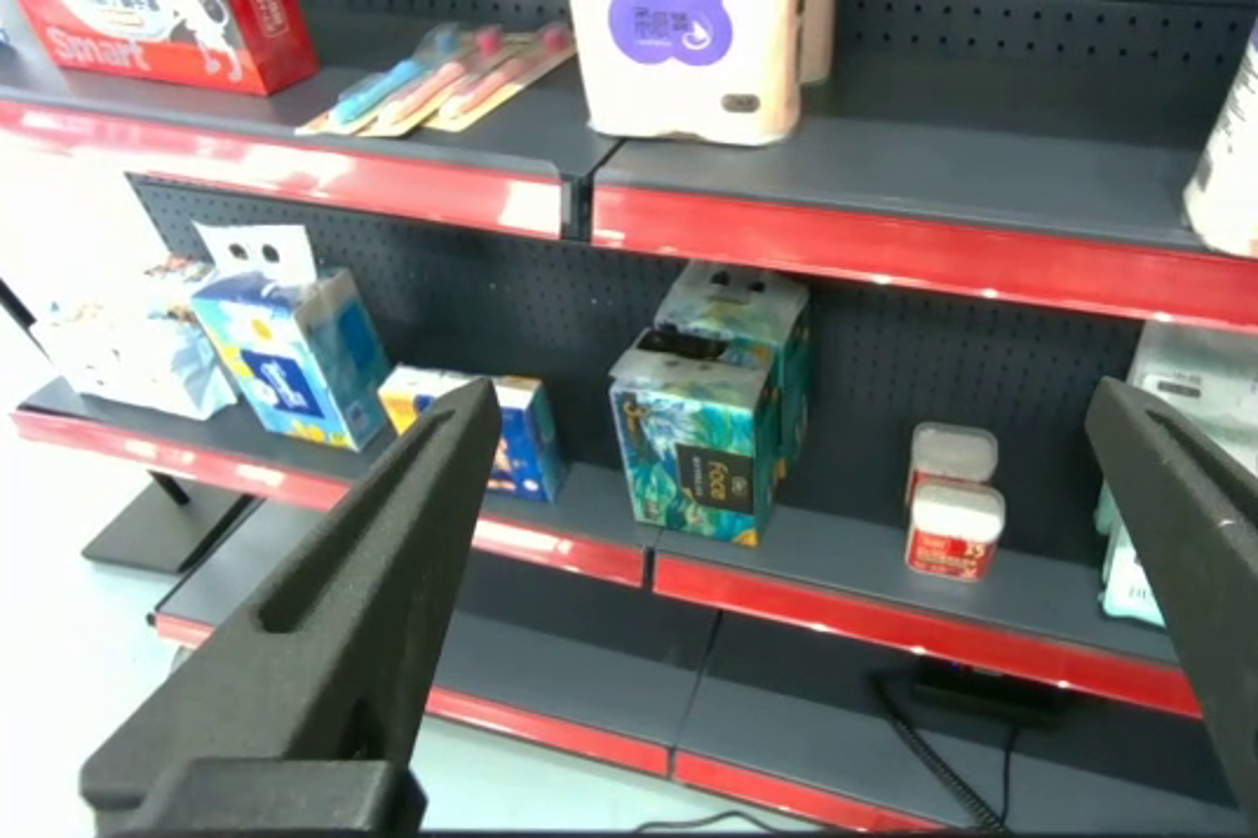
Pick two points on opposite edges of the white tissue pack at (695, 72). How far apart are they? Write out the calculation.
Actual size ≈ 14.9 cm
Edge pixels: (583, 72), (799, 72)
Size in pixels = 799 - 583 = 216 px
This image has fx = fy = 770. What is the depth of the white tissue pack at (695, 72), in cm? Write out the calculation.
Distance = focal length · actual size / size in pixels = 770 · 14.9 / 216 = 53.1 cm
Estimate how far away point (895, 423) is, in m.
0.885
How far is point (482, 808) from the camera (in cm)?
99.8
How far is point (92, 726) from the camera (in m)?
1.092
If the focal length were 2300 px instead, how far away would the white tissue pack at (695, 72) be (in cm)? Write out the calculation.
Distance = focal length · actual size / size in pixels = 2300 · 14.9 / 216 = 158.7 cm
